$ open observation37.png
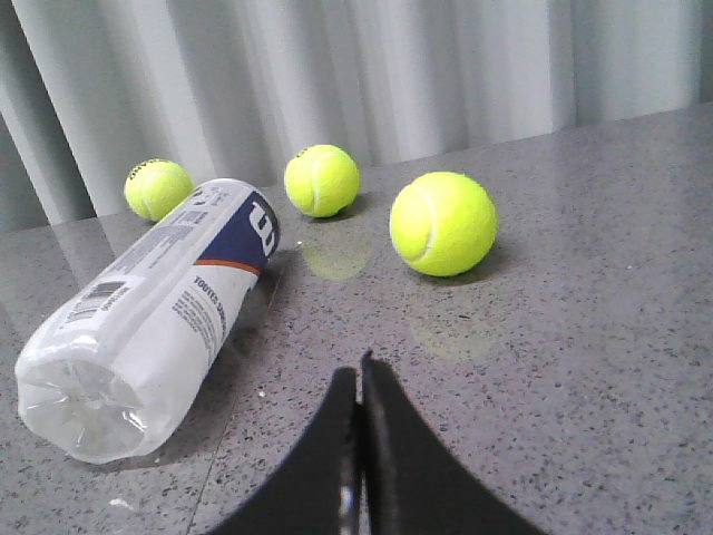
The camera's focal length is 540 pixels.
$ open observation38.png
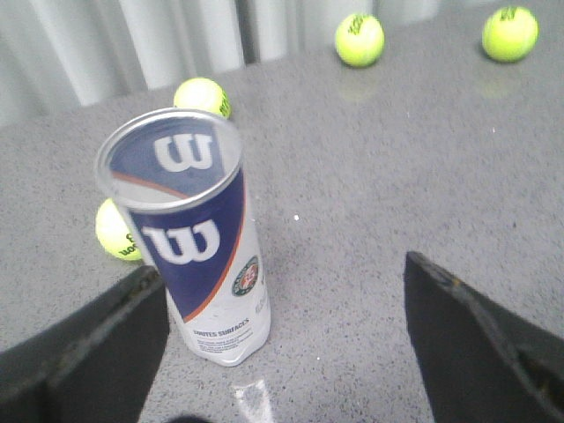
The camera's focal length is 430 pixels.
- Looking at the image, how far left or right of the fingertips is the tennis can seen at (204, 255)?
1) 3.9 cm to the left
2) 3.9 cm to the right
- 1
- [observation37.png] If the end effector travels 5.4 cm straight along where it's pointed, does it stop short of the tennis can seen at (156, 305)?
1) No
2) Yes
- 2
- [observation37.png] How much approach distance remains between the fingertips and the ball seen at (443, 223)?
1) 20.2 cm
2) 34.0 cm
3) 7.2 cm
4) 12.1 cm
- 1
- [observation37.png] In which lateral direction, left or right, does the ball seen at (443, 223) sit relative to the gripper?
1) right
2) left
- 1
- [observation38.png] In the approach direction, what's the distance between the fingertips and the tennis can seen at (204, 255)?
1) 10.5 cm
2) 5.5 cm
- 1
